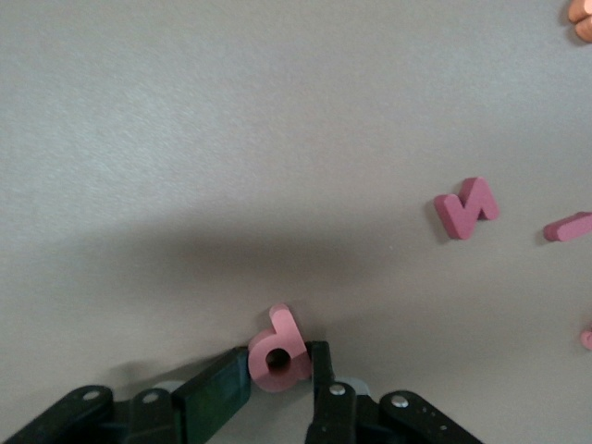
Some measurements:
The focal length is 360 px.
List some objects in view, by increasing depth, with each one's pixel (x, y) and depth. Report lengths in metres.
- pink foam piece: [284, 334]; 0.146 m
- pink foam piece: [459, 215]; 0.160 m
- pink foam piece: [568, 228]; 0.176 m

